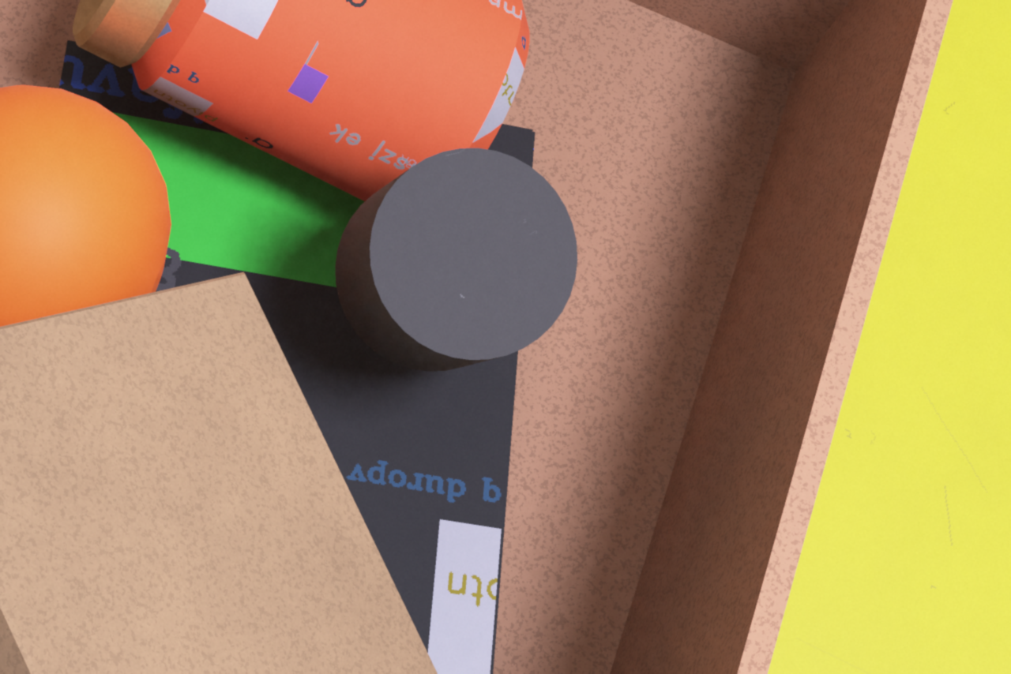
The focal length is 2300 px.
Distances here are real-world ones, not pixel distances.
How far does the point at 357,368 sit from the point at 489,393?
34 mm

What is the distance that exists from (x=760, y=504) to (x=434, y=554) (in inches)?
3.96

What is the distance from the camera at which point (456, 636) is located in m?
0.558

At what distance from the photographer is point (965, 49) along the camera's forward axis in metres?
0.683

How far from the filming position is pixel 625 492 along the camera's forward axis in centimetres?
59.7

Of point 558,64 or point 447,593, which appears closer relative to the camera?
point 447,593

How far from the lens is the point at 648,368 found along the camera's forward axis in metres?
0.613

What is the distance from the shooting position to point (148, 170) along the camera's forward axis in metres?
0.524

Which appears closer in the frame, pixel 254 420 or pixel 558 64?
pixel 254 420

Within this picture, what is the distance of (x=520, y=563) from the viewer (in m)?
0.583

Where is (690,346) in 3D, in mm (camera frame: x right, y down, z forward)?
(50, 3, 618)

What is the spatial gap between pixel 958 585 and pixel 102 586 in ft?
0.877

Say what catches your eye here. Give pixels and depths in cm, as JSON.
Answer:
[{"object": "cylinder", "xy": [456, 261], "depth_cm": 50.7}]

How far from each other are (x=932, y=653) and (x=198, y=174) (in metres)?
0.228

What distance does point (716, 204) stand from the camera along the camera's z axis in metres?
0.638

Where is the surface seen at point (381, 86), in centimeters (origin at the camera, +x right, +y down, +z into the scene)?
(-2.9, -5.9, 53.9)

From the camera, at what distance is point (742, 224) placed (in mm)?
637
